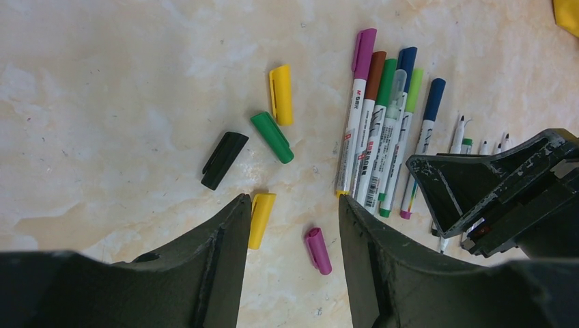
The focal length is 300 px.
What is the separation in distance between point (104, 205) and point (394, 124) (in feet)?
0.740

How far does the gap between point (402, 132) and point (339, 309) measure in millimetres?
174

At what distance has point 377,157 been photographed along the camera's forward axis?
0.849ft

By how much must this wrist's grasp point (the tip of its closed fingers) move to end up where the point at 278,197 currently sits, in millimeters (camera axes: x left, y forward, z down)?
(12, 76, 6)

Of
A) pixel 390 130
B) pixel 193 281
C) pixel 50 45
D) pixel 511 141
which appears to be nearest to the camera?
pixel 193 281

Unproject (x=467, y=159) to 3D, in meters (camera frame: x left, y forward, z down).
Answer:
(-0.128, 0.216, -0.003)

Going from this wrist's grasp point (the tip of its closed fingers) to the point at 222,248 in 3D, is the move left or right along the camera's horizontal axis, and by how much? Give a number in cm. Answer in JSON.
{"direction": "left", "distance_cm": 2.2}

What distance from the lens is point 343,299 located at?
0.899ft

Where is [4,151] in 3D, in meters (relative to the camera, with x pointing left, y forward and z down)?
(0.145, 0.146, -0.006)

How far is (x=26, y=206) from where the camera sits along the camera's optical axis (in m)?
0.152

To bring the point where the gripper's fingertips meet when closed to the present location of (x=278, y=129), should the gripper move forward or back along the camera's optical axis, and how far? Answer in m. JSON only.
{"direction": "forward", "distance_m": 0.060}

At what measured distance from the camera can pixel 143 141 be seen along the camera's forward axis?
17.5 centimetres

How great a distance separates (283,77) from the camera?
0.203m

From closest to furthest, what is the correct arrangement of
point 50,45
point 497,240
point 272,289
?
point 50,45 → point 497,240 → point 272,289

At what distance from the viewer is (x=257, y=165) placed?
0.700ft

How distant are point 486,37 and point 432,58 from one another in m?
0.098

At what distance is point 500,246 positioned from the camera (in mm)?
195

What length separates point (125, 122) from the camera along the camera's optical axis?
0.169 m

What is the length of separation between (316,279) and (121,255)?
0.153 m

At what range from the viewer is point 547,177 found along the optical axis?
0.176 metres

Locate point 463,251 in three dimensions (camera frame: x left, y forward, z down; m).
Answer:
(-0.212, 0.366, 0.110)

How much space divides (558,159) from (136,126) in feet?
0.796

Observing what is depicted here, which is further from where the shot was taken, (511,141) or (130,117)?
(511,141)

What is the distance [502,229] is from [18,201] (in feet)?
0.927

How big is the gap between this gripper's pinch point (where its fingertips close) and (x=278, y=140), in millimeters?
70

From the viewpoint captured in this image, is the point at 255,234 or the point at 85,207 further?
the point at 255,234
